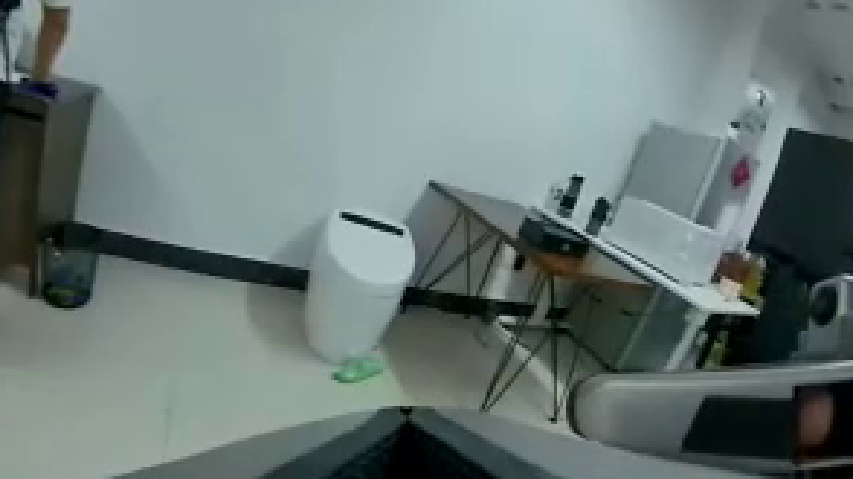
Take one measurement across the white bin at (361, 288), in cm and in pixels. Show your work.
Physical span ≈ 35.7 cm
Edges: (308, 286), (398, 309)
Span in pixels = √((398 − 308)² + (309 − 286)²) = 93 px
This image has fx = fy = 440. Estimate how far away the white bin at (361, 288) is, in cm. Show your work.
Distance = focal length × physical span ÷ span in pixels = 440 × 35.7 ÷ 93 = 168.9 cm
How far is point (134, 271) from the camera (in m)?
1.761
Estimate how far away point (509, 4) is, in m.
2.058
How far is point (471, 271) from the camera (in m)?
2.407
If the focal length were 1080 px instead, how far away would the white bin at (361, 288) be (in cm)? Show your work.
Distance = focal length × physical span ÷ span in pixels = 1080 × 35.7 ÷ 93 = 414.6 cm
